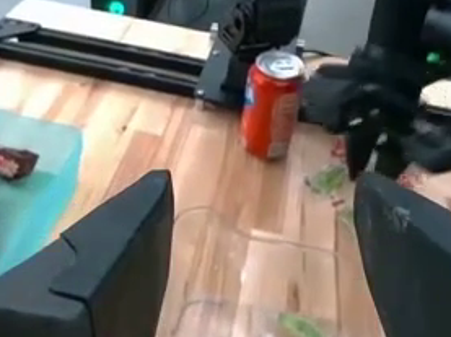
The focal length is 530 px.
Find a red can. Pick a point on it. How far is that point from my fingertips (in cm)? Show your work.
Where the fingertips would meet: at (270, 199), depth: about 11.0 cm
Red can: at (267, 119), depth: about 61.2 cm
Forward = object depth - fingertip depth = 61.2 - 11.0 = 50.2 cm
Right of the fingertips: about 4.4 cm
Down from the fingertips: about -0.4 cm
Straight-line distance = sqrt(forward^2 + right^2 + down^2) = sqrt(50.2^2 + 4.4^2 + (-0.4)^2) = 50.4 cm
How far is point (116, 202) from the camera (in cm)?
8.7
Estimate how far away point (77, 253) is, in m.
0.069
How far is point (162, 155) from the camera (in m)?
0.637
